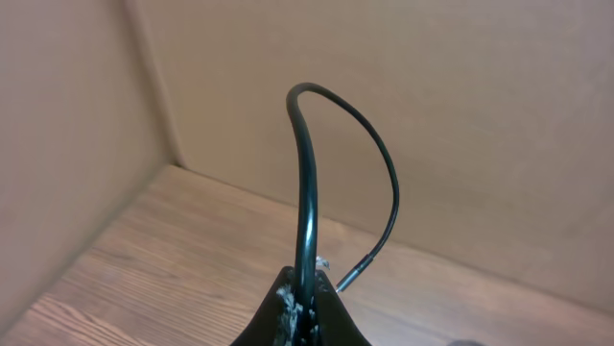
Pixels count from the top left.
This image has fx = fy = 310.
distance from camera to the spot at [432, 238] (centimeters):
66.2
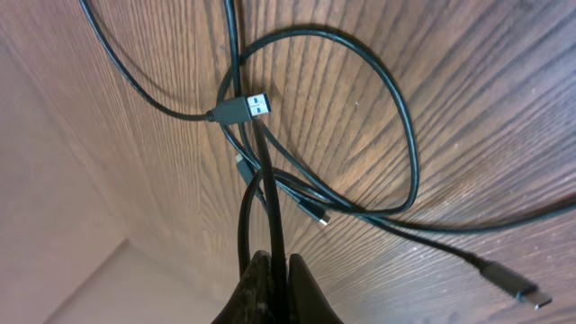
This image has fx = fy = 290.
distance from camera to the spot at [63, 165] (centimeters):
47.5
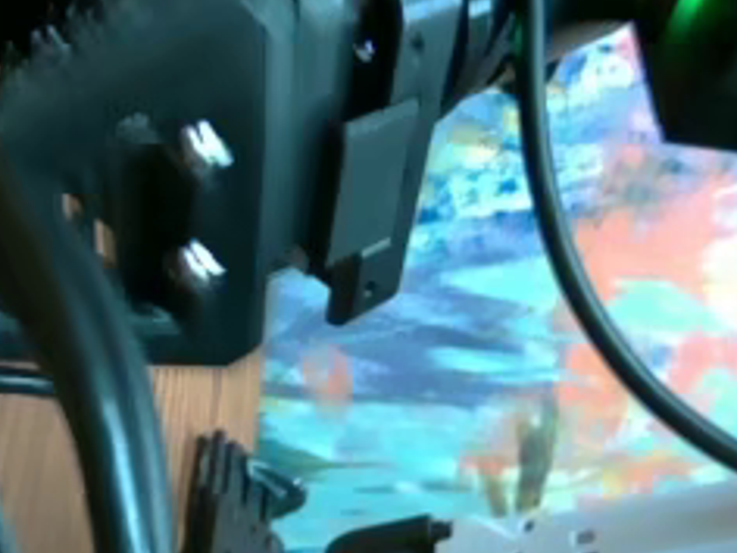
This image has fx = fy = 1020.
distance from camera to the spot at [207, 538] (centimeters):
56.2
